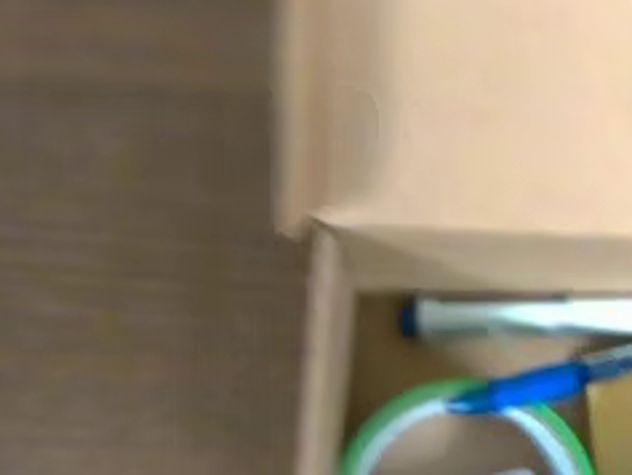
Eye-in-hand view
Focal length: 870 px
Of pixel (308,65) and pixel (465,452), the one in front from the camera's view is pixel (308,65).
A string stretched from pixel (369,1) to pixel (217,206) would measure 155 millimeters.
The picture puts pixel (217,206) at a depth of 381 millimeters.
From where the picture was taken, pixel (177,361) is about 365 millimeters away.
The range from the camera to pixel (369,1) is 246 millimeters.
